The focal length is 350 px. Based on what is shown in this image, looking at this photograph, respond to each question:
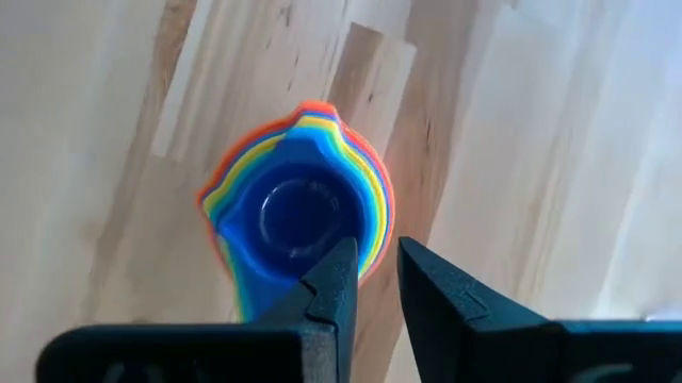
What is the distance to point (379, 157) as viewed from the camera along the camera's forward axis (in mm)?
216

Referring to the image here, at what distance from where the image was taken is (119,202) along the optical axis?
19.5cm

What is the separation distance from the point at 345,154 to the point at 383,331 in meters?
0.132

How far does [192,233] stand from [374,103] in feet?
0.440

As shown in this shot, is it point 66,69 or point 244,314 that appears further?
point 66,69

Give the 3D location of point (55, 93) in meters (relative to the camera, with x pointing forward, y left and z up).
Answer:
(0.188, 0.161, 0.055)

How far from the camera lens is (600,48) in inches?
9.26

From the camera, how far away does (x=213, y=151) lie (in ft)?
0.661

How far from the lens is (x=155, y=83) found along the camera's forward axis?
0.196 metres

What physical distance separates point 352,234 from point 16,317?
19.7 centimetres

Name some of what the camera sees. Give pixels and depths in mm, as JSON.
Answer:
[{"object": "blue cup", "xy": [287, 217], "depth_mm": 149}]

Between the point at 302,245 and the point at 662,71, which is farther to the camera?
the point at 662,71

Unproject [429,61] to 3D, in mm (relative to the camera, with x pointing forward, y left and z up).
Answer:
(218, -52, 83)

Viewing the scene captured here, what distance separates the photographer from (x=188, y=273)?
202 mm

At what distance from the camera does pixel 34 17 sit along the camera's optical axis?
0.610 ft

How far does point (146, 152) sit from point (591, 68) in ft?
0.957

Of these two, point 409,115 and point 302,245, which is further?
point 409,115

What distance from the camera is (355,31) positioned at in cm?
21.1
